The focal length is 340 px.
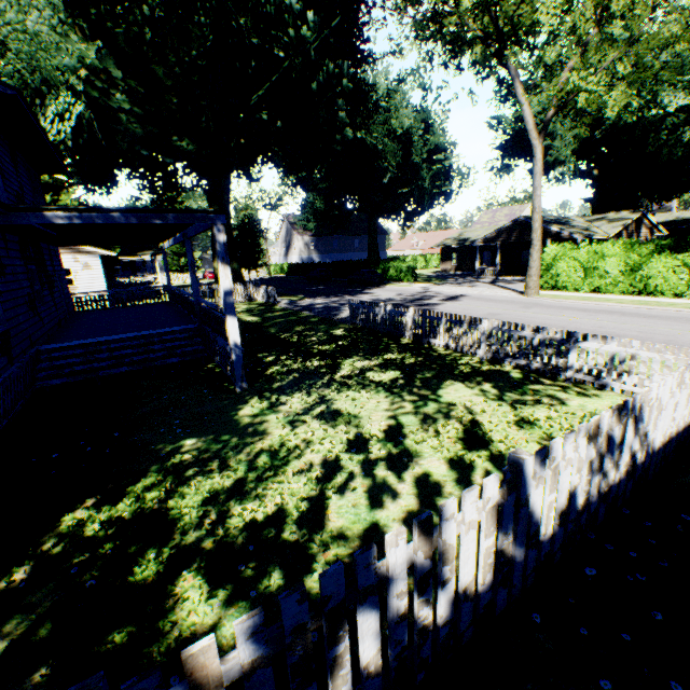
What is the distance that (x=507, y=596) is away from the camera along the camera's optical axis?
132 inches

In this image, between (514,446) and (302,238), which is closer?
(514,446)

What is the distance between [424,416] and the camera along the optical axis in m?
7.25

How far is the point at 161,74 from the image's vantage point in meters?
19.6

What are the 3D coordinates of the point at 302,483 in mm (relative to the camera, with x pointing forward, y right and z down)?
(5340, -659, 2144)

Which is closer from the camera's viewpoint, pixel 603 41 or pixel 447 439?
pixel 447 439

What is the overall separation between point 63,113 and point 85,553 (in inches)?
989

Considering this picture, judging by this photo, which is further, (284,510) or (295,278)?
(295,278)

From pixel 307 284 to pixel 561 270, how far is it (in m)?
27.4

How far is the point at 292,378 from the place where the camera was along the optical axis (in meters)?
9.93

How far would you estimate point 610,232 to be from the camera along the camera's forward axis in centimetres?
3058

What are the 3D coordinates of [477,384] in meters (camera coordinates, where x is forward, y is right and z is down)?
(8.78, 3.36, 1.00)

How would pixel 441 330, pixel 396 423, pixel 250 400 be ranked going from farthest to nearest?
pixel 441 330 → pixel 250 400 → pixel 396 423

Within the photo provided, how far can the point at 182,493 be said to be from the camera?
207 inches

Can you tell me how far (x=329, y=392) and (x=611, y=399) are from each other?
20.8ft

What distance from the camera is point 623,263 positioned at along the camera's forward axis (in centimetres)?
2036

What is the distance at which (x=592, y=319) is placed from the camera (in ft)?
49.6

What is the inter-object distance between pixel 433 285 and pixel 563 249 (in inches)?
438

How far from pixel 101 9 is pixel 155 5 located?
480 cm

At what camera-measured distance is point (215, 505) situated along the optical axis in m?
4.93

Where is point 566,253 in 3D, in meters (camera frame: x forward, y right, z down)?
(23.86, 15.32, -6.30)

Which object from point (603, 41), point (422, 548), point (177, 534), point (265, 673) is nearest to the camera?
point (265, 673)

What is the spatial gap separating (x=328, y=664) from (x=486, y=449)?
4556mm
